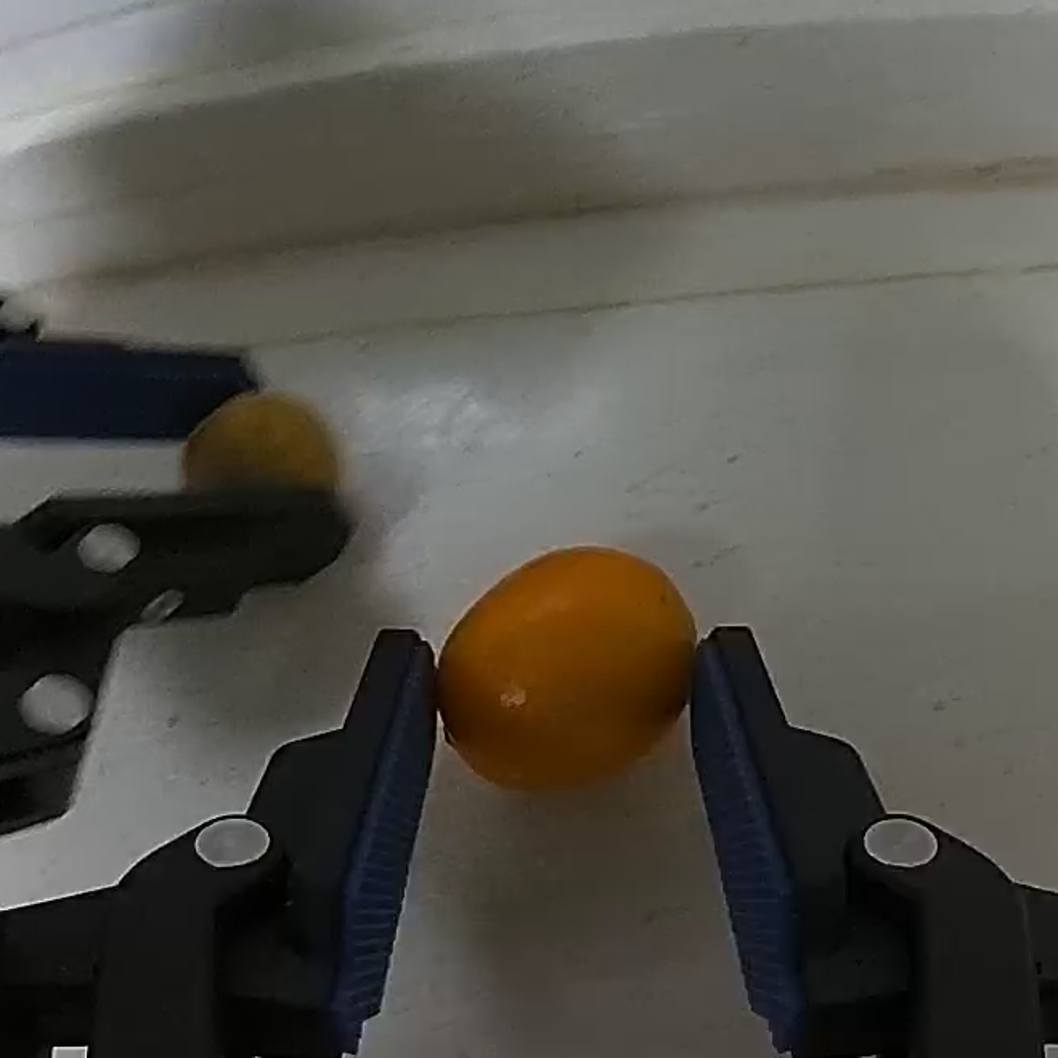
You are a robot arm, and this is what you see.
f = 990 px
width of the orange?
0.033 meters
Give the depth of the orange relative to the camera.
0.110 meters
